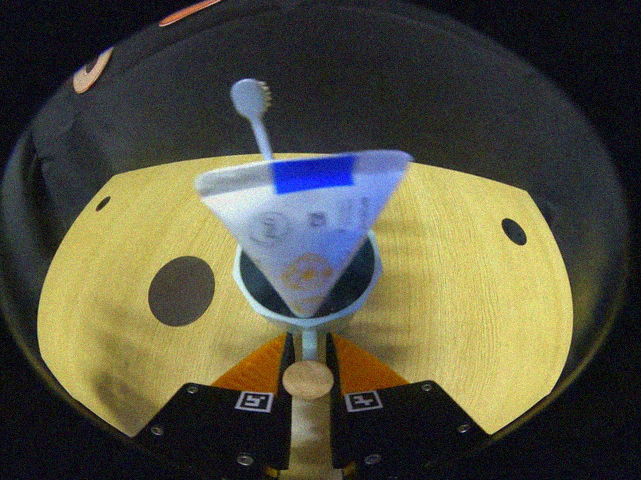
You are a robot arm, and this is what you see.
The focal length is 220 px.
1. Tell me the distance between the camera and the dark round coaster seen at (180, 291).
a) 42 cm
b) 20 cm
b) 20 cm
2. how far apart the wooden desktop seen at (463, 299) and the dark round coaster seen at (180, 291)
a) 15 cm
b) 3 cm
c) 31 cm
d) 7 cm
c) 31 cm
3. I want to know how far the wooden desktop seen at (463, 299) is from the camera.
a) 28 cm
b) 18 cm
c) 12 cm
b) 18 cm
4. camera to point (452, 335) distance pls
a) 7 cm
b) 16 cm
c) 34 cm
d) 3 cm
b) 16 cm
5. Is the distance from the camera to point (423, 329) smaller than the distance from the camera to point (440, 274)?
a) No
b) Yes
b) Yes
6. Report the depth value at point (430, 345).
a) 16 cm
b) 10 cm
a) 16 cm
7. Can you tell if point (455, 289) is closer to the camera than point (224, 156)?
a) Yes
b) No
a) Yes
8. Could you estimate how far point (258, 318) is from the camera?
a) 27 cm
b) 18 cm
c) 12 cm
b) 18 cm
